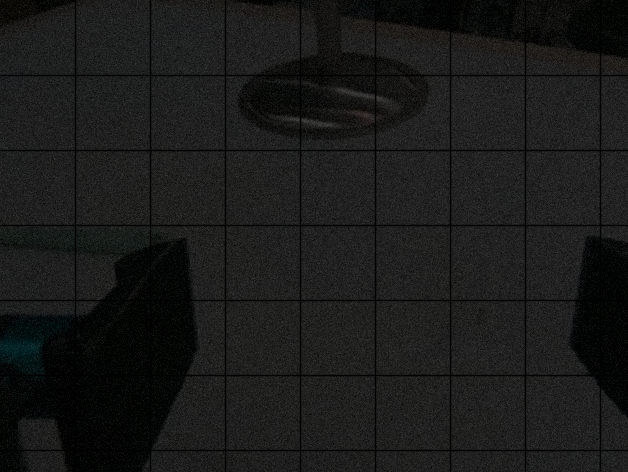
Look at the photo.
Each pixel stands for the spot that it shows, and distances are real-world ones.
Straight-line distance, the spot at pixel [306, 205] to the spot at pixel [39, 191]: 17.2 cm.
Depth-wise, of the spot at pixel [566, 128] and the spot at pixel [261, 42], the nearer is the spot at pixel [566, 128].
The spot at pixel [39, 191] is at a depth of 33.3 cm.
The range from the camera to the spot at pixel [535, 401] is 19.3 cm.
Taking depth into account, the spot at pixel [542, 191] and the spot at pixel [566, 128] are 8.0 cm apart.
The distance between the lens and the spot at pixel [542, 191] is 29.3 cm.
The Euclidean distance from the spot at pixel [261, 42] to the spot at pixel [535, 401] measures 43.1 cm.
